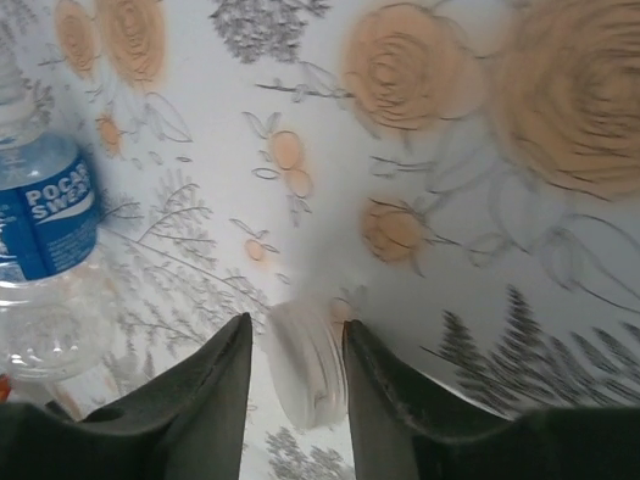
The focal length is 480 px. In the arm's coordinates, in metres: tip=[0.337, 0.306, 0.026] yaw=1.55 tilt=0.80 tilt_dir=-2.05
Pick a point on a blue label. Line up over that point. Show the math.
Blue label: at (29, 232)
Going straight down, the gripper lands at: (322, 310)
Offset right in the picture ≈ -0.124 m
Offset up in the picture ≈ 0.001 m
Picture right, in the arm's axes = (cos(yaw), sin(yaw)) = (cos(1.55), sin(1.55)) = (0.021, 1.000)
Picture up, in the arm's axes = (-sin(yaw), cos(yaw)) = (-1.000, 0.021)
Move = offset right · picture right + offset up · picture up = -0.124 · (0.021, 1.000) + 0.001 · (-1.000, 0.021) = (-0.004, -0.124) m
Target = tip + move = (0.337, 0.306) + (-0.004, -0.124) = (0.333, 0.182) m
Distance to move = √((-0.004)² + (-0.124)²) = 0.124 m
Lined up before the move (within 0.02 m)? 0.124 ≥ 0.02, so no
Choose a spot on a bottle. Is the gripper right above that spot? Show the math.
Bottle: at (9, 182)
Going straight down, the gripper lands at: (322, 310)
Offset right in the picture ≈ -0.128 m
Offset up in the picture ≈ 0.023 m
Picture right, in the arm's axes = (cos(yaw), sin(yaw)) = (cos(1.55), sin(1.55)) = (0.021, 1.000)
Picture up, in the arm's axes = (-sin(yaw), cos(yaw)) = (-1.000, 0.021)
Move = offset right · picture right + offset up · picture up = -0.128 · (0.021, 1.000) + 0.023 · (-1.000, 0.021) = (-0.026, -0.128) m
Target = tip + move = (0.337, 0.306) + (-0.026, -0.128) = (0.311, 0.178) m
Distance to move = √((-0.026)² + (-0.128)²) = 0.131 m
Lined up (within 0.02 m)? 0.131 ≥ 0.02, so no
